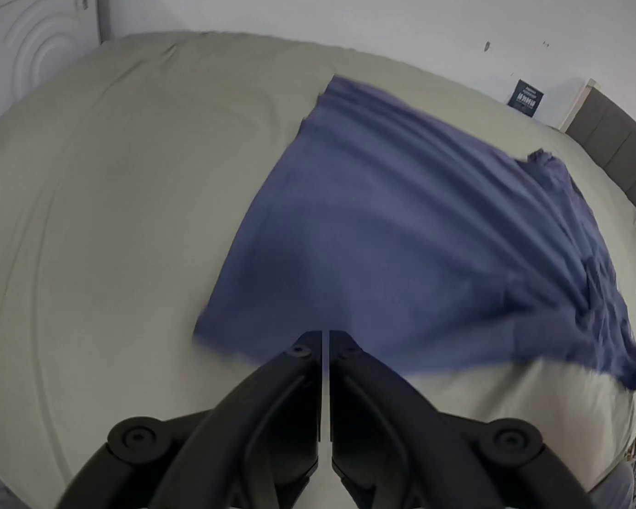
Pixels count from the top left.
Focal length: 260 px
Check whether the distance from the camera to the surface at (423, 421) exceeds 10 centimeters. Answer yes or no. -> no
How distant is the surface at (131, 58) from the surface at (207, 227) (centimetres)? Leave out the unit. -> 63.3
For the surface at (131, 58) and the surface at (207, 227), whose distance to the camera is larger? -> surface at (131, 58)
Identify whichever of the surface at (216, 239) and the surface at (415, 149) lies farther from the camera. -> surface at (415, 149)
